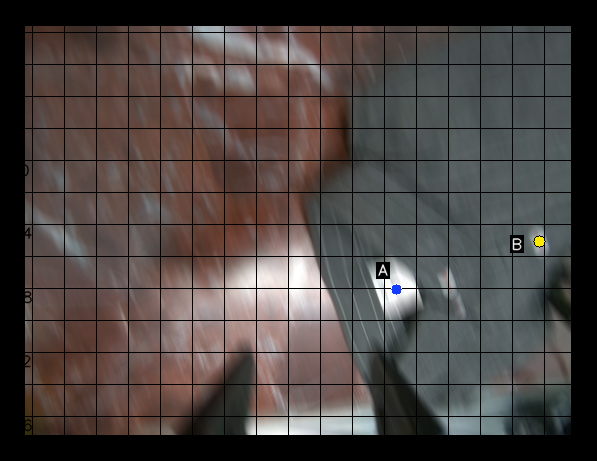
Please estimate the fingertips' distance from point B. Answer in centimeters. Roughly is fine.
around 18 cm
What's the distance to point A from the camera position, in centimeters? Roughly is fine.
around 16 cm
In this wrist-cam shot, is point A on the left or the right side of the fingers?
right
